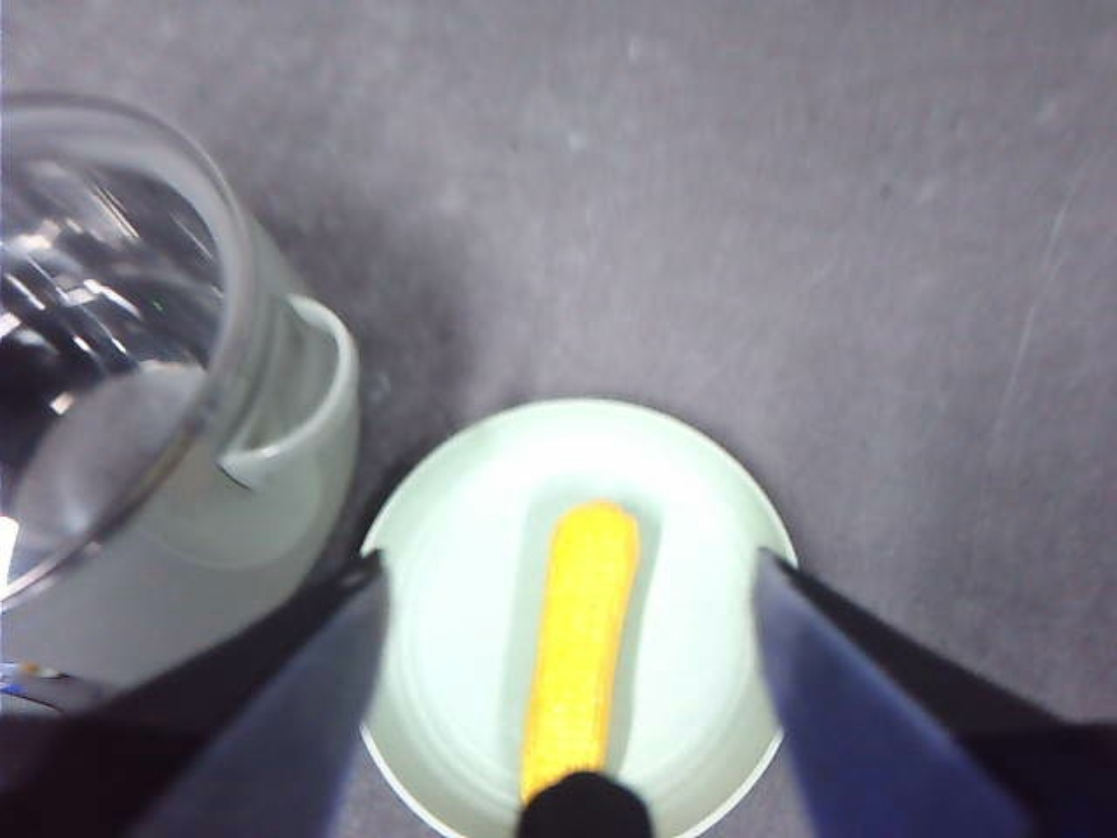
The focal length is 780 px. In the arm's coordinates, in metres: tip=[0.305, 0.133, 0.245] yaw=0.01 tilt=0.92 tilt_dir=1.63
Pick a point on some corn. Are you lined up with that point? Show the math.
Corn: at (596, 545)
Where the gripper would land if lowered vertically: (599, 752)
Error right in the picture ≈ 0.000 m
Error up in the picture ≈ 0.080 m
Picture right, in the arm's axes = (cos(yaw), sin(yaw)) = (cos(0.01), sin(0.01)) = (1.000, 0.010)
Picture up, in the arm's axes = (-sin(yaw), cos(yaw)) = (-0.010, 1.000)
Move = error right * picture right + error up * picture up = 0.000 * (1.000, 0.010) + 0.080 * (-0.010, 1.000) = (-0.001, 0.080) m
Goal = tip + move = (0.305, 0.133) + (-0.001, 0.080) = (0.304, 0.213) m
Distance to move = sqrt((-0.001)^2 + 0.080^2) = 0.080 m
Lined up (within 0.02 m)? 0.080 >= 0.02, so no
